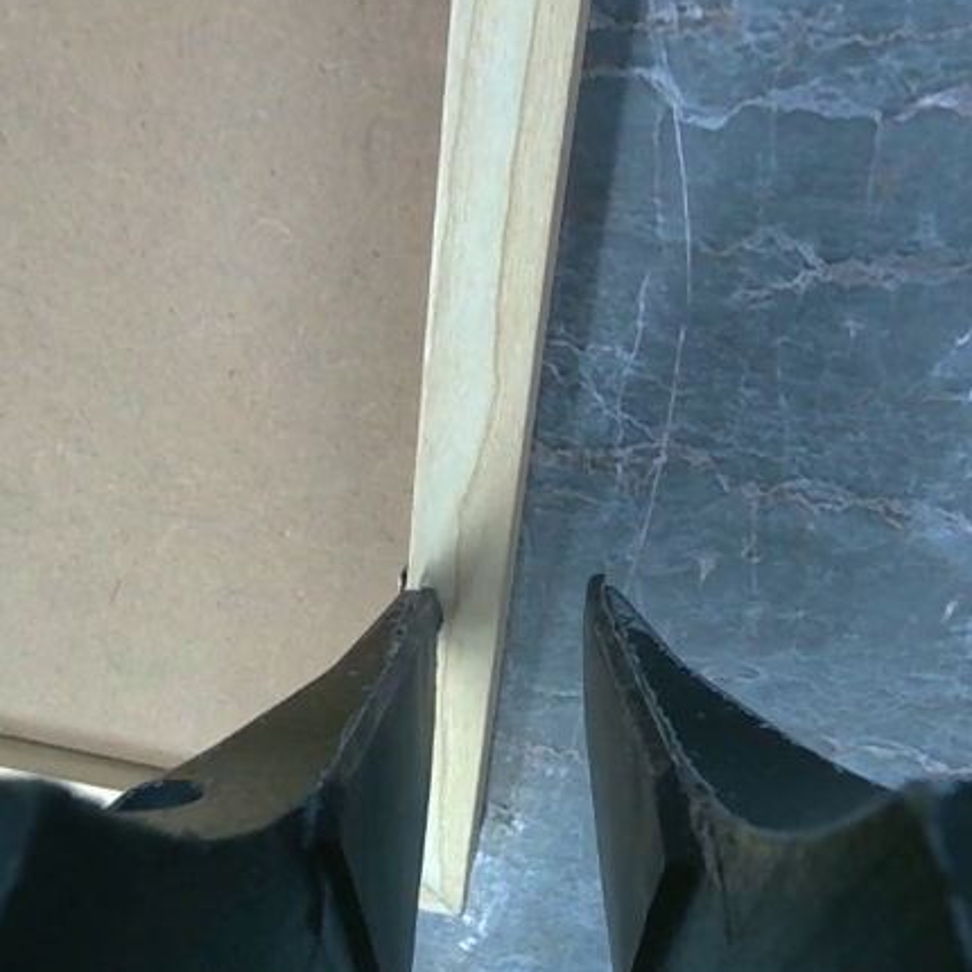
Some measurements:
**The brown board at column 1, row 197: how far in front of the fingers, along the direction the hand points?**
0.042 m.

**With a tolerance of 0.05 m, is the gripper pointed at the brown board? (Y/N)**
N.

